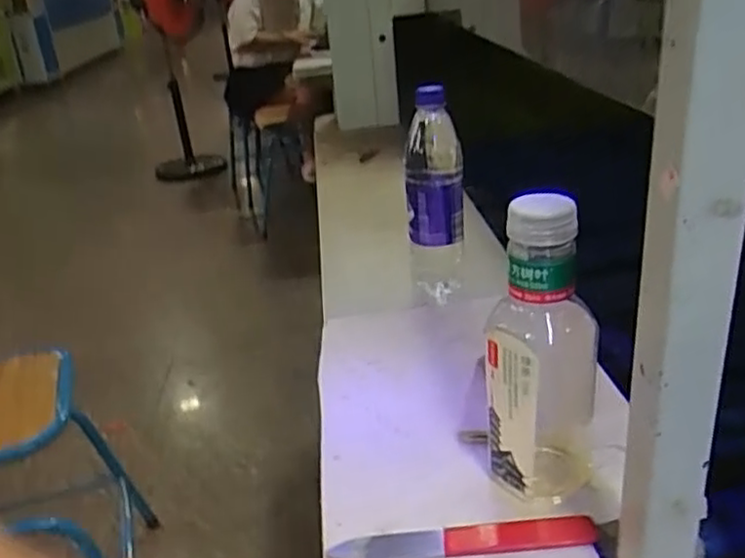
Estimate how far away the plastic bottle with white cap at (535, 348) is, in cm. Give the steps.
Opposite edges: (541, 192), (541, 499)
Actual span ≈ 20.2 cm
Apparent span = 499 - 192 = 307 px
Focal length ≈ 700 px
Depth = focal length · actual span / apparent span = 700 · 20.2 / 307 = 46.1 cm
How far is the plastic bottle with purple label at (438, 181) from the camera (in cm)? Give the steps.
Opposite edges: (433, 84), (438, 304)
Actual span ≈ 24.4 cm
Apparent span = √((438 - 433)² + (304 - 84)²) = 220 px
Depth = focal length · actual span / apparent span = 700 · 24.4 / 220 = 77.6 cm
